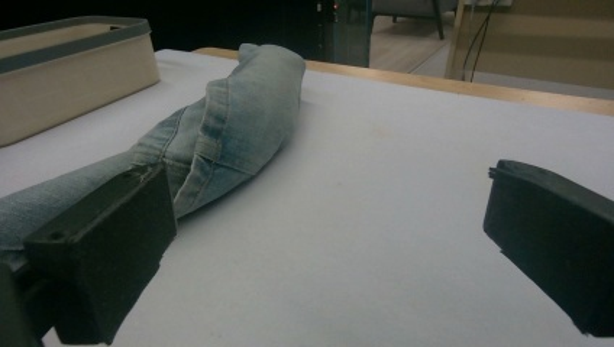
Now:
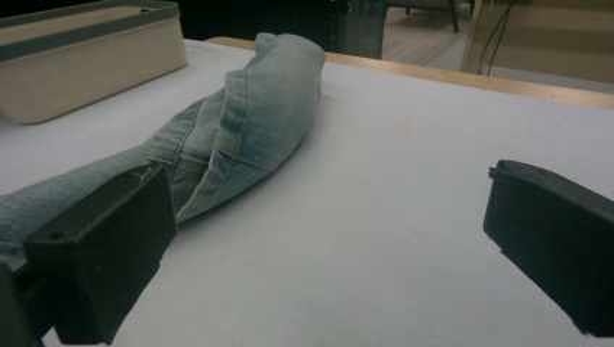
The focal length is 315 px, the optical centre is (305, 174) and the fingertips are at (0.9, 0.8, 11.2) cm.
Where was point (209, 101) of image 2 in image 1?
[192, 109]
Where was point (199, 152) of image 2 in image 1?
[181, 157]
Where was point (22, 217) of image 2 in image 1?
[11, 221]
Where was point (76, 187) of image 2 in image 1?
[63, 191]
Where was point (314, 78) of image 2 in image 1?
[294, 86]
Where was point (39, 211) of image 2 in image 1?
[28, 215]
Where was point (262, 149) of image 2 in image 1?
[243, 153]
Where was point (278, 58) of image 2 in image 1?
[259, 67]
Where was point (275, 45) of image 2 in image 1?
[257, 55]
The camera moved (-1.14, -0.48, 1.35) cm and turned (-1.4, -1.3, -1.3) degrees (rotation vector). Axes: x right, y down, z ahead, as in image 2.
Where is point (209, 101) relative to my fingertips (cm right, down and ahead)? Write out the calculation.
In image 1: (192, 109)
Lens distortion: small
Corrected for the turn = (192, 109) rotated by (1.4, 1.3, 1.3) degrees = (201, 99)
Parallax in x = 201 - 209 = -8 px, too small to triangulate
Depth: about 23.0 cm
Right of the camera = (x - centre x) * depth / focal length = (209 - 305) * 23.0 / 315 = -7.0 cm
Down from the camera = (y - centre y) * depth / focal length = (101 - 174) * 23.0 / 315 = -5.3 cm
Offset = (right, down, depth) - fingertips = (-7.0, -5.3, 23.0) - (0.9, 0.8, 11.2) = (-7.9, -6.1, 11.8) cm
Would the fingertips close on that exact spot? no
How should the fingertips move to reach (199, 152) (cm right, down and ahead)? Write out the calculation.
In image 1: (181, 157)
Lens distortion: small
Corrected for the turn = (181, 157) rotated by (1.4, 1.3, 1.3) degrees = (189, 147)
Parallax in x = 189 - 199 = -10 px
Pixels from centre = 189 - 305 = -116 px
Depth = (focal length * move right - pixels from centre * move ahead) / parallax = (315 * (-1.14) - (-116) * 1.35) / (-10) = (-359.1 - (-156.6)) / (-10) = -202.5 / (-10) = 20.2 cm
Right of the camera = (x - centre x) * depth / focal length = (199 - 305) * 20.2 / 315 = -6.8 cm
Down from the camera = (y - centre y) * depth / focal length = (152 - 174) * 20.2 / 315 = -1.4 cm
Offset = (right, down, depth) - fingertips = (-6.8, -1.4, 20.2) - (0.9, 0.8, 11.2) = (-7.7, -2.2, 9.0) cm
Would the fingertips close on that exact spot? no
